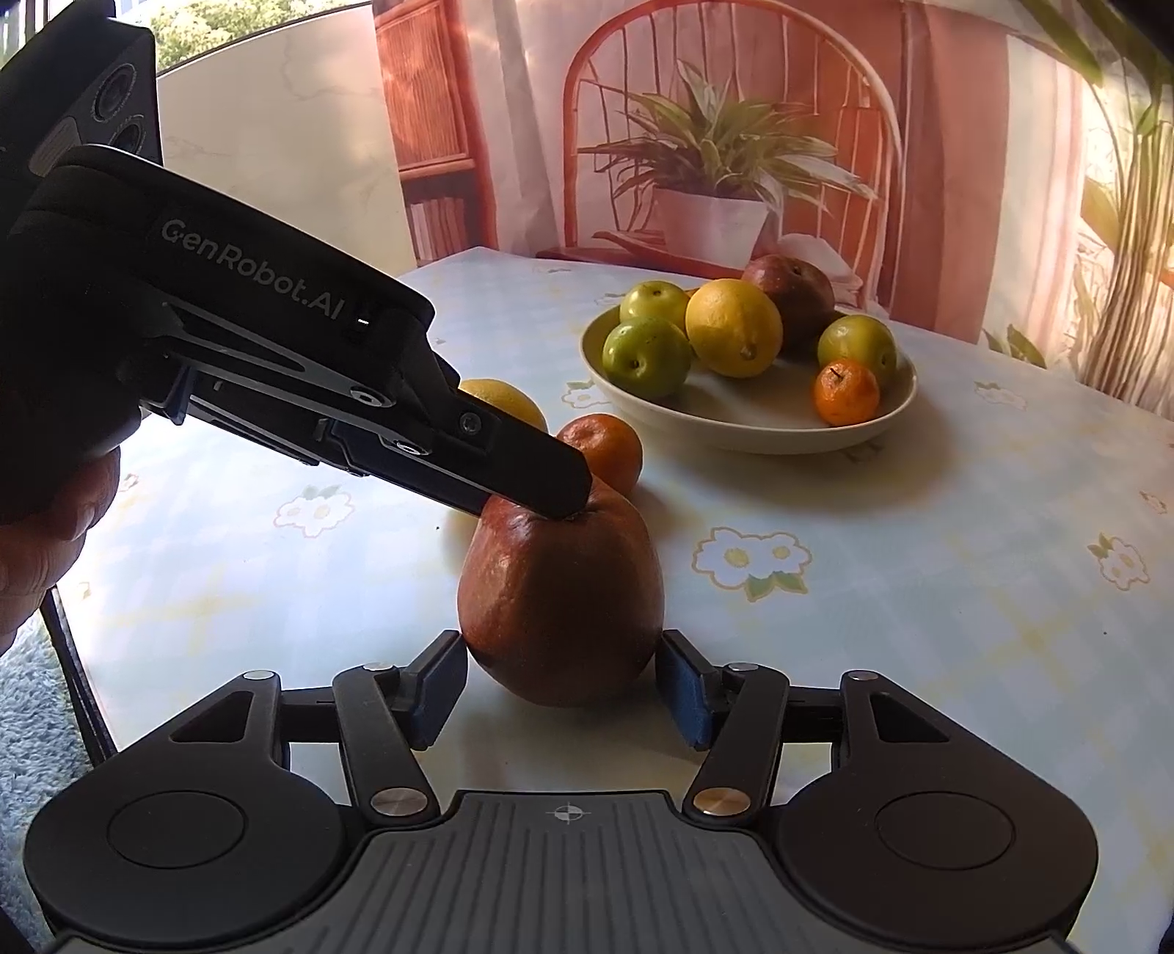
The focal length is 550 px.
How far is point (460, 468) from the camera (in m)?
0.120
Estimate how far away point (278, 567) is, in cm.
22.4
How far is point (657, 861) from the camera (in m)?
0.048
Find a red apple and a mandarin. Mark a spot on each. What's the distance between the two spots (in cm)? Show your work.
Red apple: pixel (563, 601), depth ≈ 11.9 cm
Mandarin: pixel (604, 446), depth ≈ 21.6 cm
Difference in the image plane ≈ 4.8 cm
Depth difference = 21.6 - 11.9 = 9.7 cm
Total distance = √(difference in the image plane² + depth difference²) = √(4.8² + 9.7²) = 10.8 cm
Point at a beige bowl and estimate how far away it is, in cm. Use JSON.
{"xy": [734, 437], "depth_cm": 22.6}
